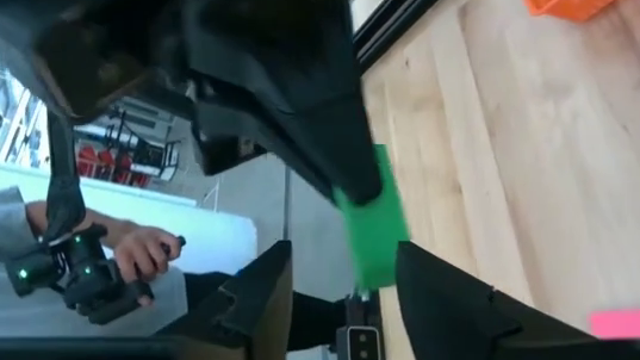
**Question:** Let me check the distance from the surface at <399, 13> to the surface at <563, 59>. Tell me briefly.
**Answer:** 27.0 centimetres

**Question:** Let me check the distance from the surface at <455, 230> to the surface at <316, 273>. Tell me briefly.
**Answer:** 175.0 centimetres

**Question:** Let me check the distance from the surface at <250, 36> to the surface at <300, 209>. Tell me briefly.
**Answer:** 231.1 centimetres

